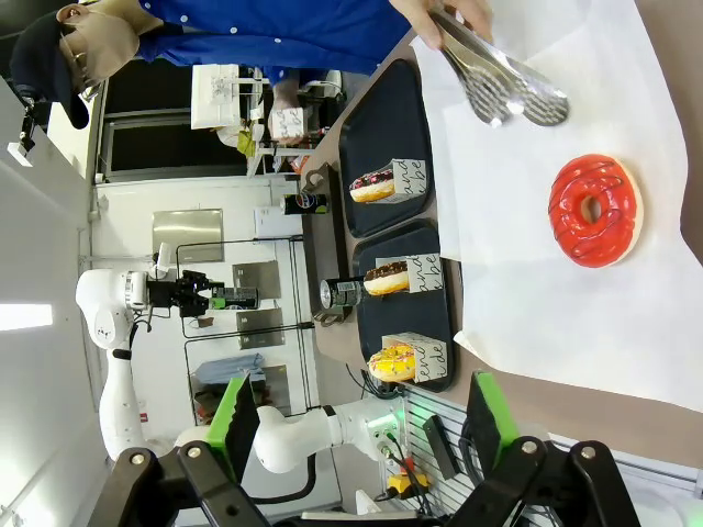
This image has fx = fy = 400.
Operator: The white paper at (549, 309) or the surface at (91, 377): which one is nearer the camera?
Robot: The white paper at (549, 309).
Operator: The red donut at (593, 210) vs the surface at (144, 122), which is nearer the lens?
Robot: The red donut at (593, 210).
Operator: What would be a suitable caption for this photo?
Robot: A person in a cap and mask holds metal tongs near a glazed donut while robot arms stand by a table of donuts on trays.
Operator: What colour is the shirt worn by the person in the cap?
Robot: Bright blue
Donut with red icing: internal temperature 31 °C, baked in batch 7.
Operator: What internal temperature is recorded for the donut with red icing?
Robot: The donut's recorded internal temperature is 31 °C.
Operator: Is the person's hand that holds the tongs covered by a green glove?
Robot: No, it's bare
